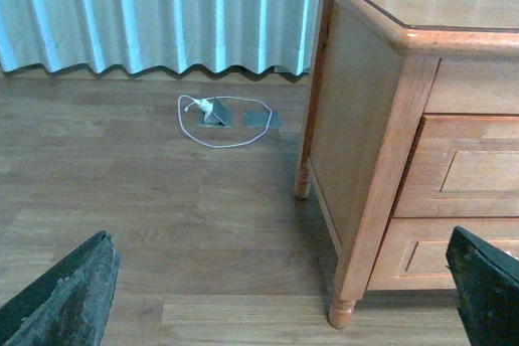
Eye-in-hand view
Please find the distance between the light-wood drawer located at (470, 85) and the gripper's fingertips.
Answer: Approximately 16in.
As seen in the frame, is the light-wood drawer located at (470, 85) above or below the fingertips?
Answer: Above.
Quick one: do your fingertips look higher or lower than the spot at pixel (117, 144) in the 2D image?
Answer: Lower.
